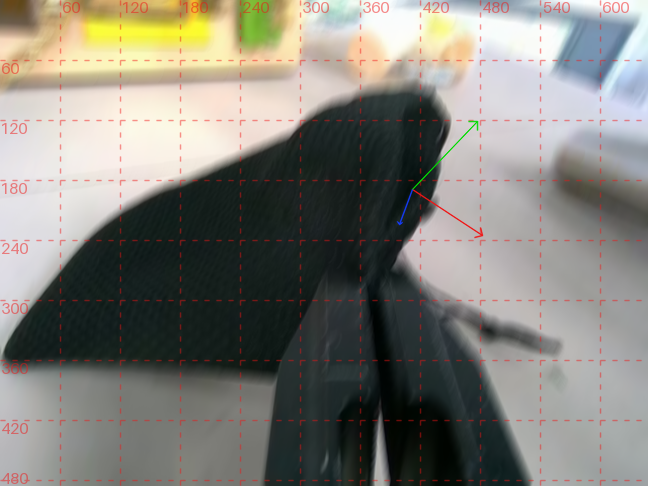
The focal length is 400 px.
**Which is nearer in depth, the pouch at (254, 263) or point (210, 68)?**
the pouch at (254, 263)

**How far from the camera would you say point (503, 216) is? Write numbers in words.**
twenty-seven centimetres

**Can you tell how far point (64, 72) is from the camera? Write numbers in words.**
thirty-one centimetres

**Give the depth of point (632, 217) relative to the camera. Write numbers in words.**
thirty centimetres

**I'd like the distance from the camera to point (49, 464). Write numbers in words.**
twelve centimetres

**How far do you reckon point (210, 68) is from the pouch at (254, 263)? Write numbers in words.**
thirty-one centimetres

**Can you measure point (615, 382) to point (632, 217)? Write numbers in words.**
nineteen centimetres

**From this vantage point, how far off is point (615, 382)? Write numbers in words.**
seventeen centimetres

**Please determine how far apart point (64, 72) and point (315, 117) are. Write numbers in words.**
twenty-nine centimetres

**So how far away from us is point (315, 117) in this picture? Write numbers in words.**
twelve centimetres

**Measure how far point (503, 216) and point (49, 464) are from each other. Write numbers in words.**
twenty-seven centimetres

